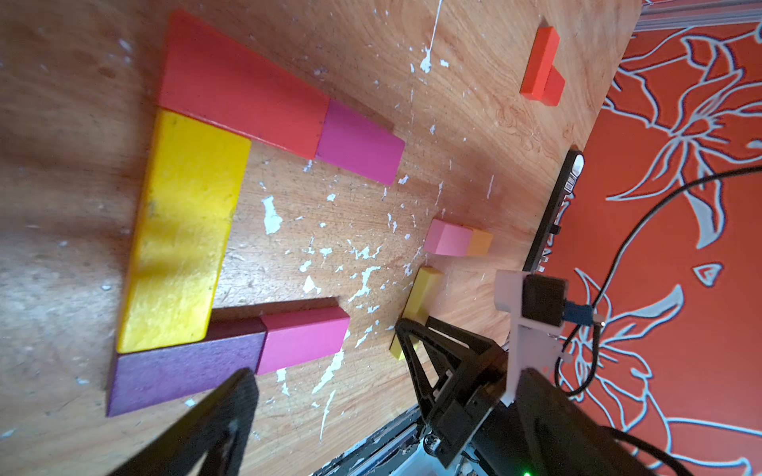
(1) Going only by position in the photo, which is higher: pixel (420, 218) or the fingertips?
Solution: pixel (420, 218)
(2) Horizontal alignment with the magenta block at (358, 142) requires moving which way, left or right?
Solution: left
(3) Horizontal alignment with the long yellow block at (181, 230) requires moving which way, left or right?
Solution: left
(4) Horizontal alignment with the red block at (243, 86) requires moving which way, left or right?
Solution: left
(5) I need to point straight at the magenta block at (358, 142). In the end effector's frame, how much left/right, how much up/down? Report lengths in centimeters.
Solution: 1.4 left, 6.2 up
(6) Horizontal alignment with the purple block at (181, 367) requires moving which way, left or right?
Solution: left
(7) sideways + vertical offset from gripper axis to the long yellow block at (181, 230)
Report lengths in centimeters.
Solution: 7.9 left, 4.1 up
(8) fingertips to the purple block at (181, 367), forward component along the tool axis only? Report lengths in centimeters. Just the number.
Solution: 1.9
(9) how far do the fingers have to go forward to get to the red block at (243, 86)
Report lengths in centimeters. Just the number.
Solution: 5.2
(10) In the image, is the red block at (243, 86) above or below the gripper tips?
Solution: above
